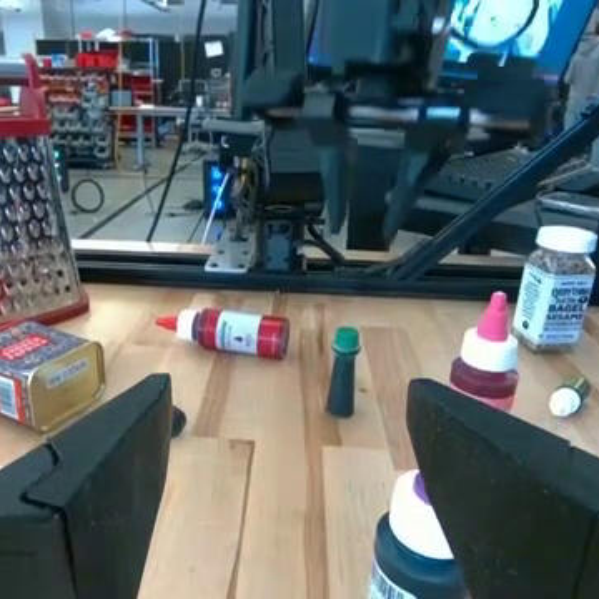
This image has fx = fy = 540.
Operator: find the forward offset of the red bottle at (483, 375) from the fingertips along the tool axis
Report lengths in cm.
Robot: 15.9 centimetres
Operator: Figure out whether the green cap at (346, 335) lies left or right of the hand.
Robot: Right
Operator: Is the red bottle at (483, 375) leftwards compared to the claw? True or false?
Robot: False
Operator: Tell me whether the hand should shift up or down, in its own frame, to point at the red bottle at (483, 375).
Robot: Down
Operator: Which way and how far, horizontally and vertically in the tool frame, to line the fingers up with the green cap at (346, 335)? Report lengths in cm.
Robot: 6.0 centimetres to the right, then 9.0 centimetres down
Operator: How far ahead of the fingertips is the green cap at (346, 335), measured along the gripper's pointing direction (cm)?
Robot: 24.3 centimetres
